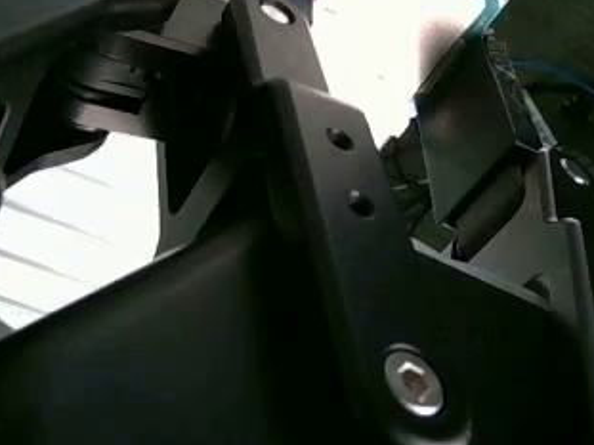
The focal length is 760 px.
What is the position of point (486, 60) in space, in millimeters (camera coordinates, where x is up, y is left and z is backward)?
(32, -37, -146)

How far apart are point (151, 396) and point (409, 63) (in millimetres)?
108

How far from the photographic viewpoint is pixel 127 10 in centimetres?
10.0

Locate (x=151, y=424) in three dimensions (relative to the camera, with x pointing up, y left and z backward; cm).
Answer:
(-1.6, 1.2, -6.3)

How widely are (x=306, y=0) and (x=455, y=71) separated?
45 mm

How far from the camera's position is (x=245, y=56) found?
0.099 metres

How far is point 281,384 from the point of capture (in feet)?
0.234

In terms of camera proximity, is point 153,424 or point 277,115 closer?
point 153,424

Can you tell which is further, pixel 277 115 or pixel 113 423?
pixel 277 115

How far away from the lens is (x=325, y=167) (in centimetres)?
8.4

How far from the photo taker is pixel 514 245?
11.5 centimetres

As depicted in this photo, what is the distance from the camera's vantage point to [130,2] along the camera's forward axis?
0.327ft

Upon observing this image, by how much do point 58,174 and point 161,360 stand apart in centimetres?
36.2

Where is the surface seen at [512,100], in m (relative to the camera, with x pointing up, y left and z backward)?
(0.023, -0.040, -0.139)

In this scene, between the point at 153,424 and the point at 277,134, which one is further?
the point at 277,134

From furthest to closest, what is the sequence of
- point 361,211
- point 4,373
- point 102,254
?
point 102,254 → point 361,211 → point 4,373

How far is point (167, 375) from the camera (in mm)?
67

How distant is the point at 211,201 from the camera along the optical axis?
0.100m

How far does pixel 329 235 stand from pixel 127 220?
36.8 centimetres

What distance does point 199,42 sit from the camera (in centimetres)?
10.8

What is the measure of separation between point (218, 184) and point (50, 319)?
0.120 feet

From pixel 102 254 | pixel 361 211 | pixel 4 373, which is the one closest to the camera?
pixel 4 373

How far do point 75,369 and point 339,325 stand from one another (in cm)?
2.3
